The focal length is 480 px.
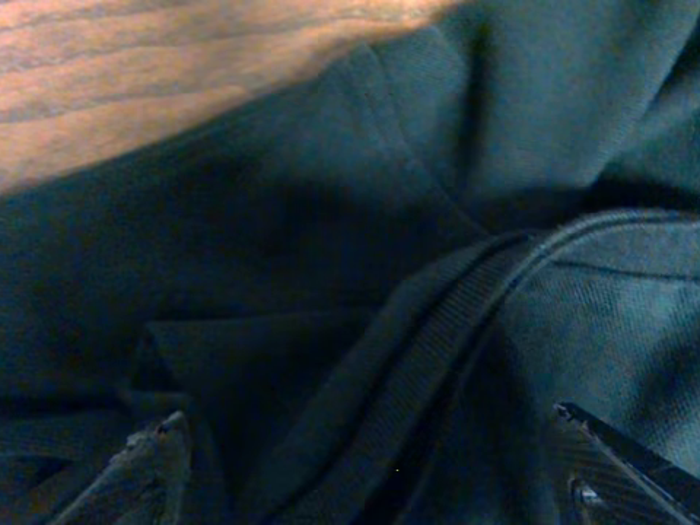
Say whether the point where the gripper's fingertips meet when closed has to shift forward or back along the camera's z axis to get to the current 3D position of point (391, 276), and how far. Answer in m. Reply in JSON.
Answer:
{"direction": "forward", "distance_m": 0.031}

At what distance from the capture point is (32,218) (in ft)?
0.378

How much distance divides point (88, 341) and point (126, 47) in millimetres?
82

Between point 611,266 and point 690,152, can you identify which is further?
point 690,152

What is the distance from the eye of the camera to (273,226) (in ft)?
0.413

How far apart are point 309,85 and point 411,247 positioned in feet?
0.179

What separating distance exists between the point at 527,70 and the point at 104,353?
0.132m

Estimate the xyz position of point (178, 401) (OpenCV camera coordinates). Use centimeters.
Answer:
(-4.0, 3.3, 11.2)

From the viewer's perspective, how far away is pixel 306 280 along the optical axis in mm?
124

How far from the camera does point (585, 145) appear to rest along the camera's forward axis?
12.8cm

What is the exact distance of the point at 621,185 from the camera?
0.130 meters

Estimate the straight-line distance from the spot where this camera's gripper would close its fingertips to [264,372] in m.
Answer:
0.032

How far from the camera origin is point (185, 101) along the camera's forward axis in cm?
13.5

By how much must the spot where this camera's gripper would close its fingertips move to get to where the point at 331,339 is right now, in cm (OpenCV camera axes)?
(-0.7, -1.4, 2.5)

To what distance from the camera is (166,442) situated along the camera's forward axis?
0.077 m

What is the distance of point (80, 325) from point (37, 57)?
0.076m

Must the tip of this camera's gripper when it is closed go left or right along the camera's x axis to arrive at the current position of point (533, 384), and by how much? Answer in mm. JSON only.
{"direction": "right", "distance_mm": 40}

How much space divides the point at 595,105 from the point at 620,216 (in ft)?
0.135

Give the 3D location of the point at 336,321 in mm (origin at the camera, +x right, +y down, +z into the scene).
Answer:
(-3, 15, 122)

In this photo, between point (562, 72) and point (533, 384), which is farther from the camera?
point (562, 72)

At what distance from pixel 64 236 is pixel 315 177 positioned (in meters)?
0.063

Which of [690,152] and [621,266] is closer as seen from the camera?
[621,266]

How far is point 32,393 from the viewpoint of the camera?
0.111 m

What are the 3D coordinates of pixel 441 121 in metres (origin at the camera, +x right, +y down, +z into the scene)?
(0.025, -0.039, 0.131)

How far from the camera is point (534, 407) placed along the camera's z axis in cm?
10.9
